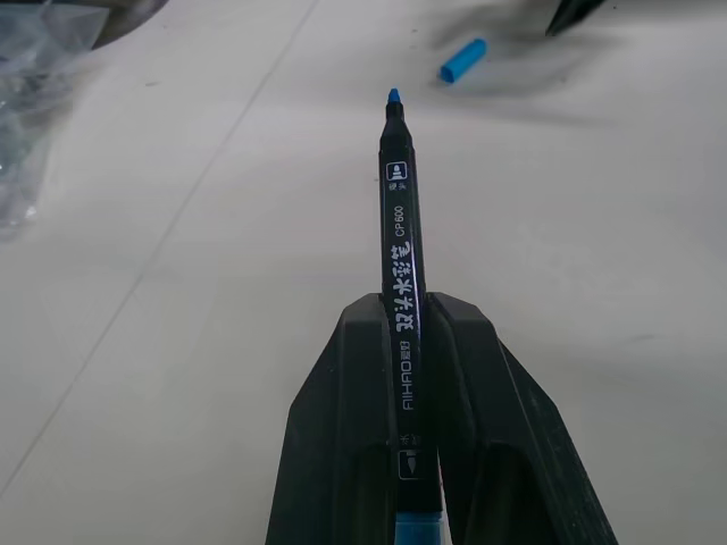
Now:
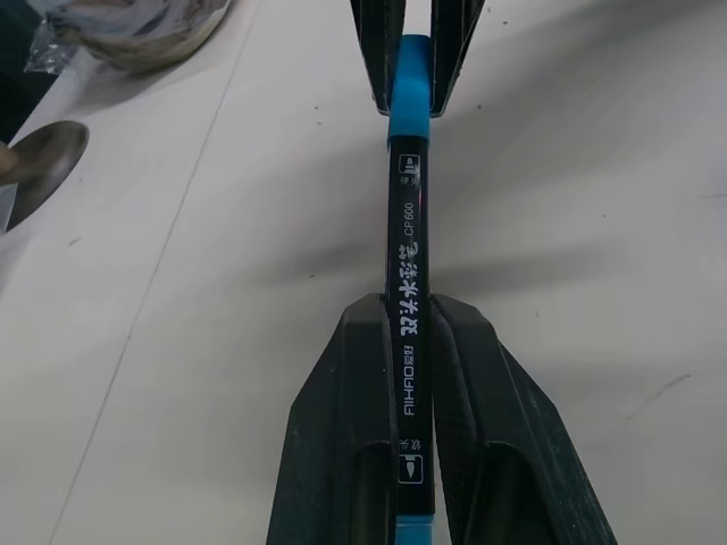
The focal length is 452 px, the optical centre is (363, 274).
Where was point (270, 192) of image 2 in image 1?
[356, 94]
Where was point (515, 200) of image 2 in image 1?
[568, 165]
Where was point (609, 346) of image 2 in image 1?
[600, 293]
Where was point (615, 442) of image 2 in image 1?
[580, 356]
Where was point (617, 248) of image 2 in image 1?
[635, 226]
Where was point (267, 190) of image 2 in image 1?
[353, 91]
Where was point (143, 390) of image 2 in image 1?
[210, 227]
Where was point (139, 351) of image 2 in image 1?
[209, 195]
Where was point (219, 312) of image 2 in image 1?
[289, 183]
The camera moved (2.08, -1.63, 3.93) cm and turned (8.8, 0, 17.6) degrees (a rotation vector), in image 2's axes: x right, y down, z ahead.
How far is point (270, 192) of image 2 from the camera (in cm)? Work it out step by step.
In image 1: (356, 94)
Lens distortion: small
Without the rotation = (356, 94) rotated by (-8.8, 0, -17.6) degrees = (315, 179)
Shift in x = 315 − 270 = 45 px
Pixels from centre = 315 − 363 = -48 px
Depth = (focal length × move right − pixels from centre × move ahead) / shift = (452 × 2.08 − (-48) × 3.93) / 45 = (940.16 − (-188.64)) / 45 = 1128.8 / 45 = 25.1 cm
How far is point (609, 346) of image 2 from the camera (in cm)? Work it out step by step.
In image 1: (600, 293)
Lens distortion: small
Without the rotation = (600, 293) rotated by (-8.8, 0, -17.6) degrees = (607, 289)
Shift in y = 289 − 346 = -57 px
Pixels from centre = 289 − 274 = 15 px
Depth = (focal length × move down − pixels from centre × move ahead) / shift = (452 × (-1.63) − 15 × 3.93) / (-57) = (-736.76 − 58.95) / (-57) = -795.71 / (-57) = 14.0 cm
